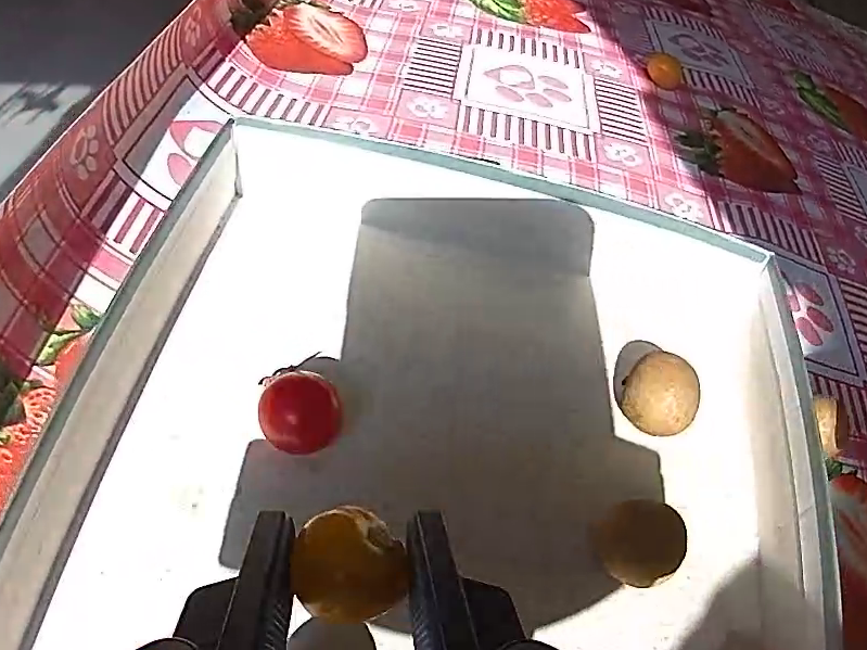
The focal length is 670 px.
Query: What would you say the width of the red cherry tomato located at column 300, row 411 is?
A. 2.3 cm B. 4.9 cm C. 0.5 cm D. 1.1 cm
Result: A
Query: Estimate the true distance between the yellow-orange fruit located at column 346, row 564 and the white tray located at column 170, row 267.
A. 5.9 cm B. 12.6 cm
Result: B
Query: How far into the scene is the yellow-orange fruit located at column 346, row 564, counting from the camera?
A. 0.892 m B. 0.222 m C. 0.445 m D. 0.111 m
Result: D
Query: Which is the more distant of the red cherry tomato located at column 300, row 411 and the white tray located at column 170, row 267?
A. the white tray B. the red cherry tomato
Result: A
